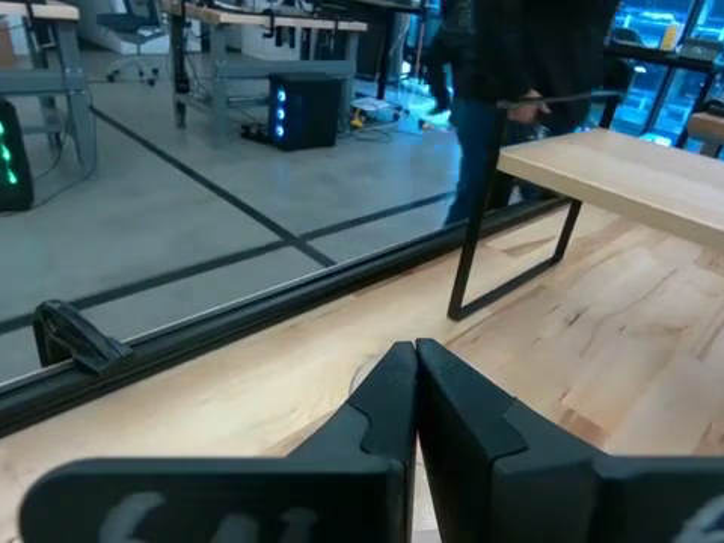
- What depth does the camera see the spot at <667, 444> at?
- 0.32 meters
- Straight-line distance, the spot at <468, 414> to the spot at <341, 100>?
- 3.75 meters
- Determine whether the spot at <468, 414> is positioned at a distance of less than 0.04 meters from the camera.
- No
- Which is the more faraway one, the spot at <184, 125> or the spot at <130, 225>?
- The spot at <184, 125>
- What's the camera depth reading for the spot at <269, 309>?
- 0.39 meters
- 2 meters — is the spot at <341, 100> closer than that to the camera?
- No
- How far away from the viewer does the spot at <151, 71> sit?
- 4.53 meters
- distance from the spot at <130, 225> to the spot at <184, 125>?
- 1.67 meters
